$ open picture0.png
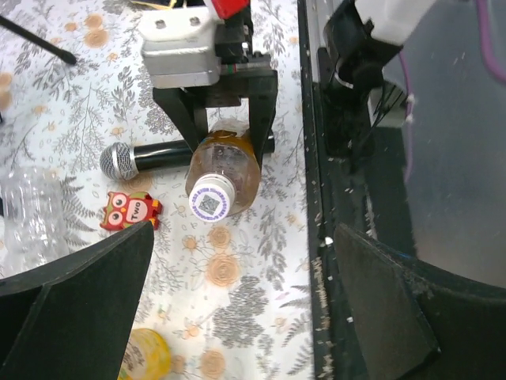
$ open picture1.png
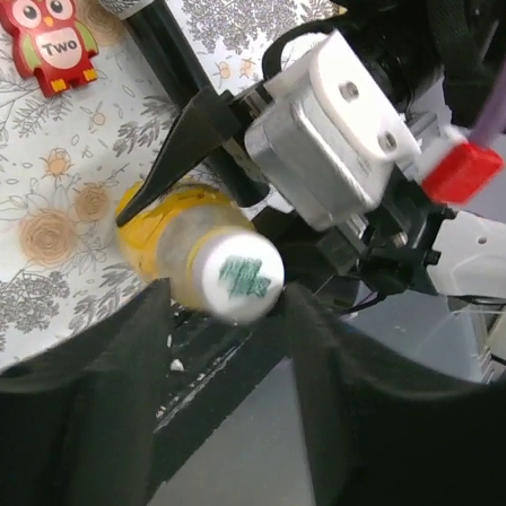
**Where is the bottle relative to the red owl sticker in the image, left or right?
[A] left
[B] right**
[B]

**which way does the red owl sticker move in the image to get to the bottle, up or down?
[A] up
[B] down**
[B]

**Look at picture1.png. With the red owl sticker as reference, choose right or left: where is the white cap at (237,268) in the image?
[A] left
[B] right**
[B]

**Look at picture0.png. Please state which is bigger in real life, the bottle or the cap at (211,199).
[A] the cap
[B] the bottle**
[B]

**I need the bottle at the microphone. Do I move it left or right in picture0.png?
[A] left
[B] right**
[A]

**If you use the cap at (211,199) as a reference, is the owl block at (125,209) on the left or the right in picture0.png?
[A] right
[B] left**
[B]

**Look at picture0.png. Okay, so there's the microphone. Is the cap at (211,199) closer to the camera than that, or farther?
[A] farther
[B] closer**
[B]

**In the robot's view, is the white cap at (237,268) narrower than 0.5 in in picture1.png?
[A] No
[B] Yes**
[A]

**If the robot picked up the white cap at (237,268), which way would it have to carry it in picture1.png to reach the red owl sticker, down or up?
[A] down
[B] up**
[B]

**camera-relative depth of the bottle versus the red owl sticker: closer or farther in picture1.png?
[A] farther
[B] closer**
[B]

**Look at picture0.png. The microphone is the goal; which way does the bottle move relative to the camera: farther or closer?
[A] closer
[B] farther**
[B]

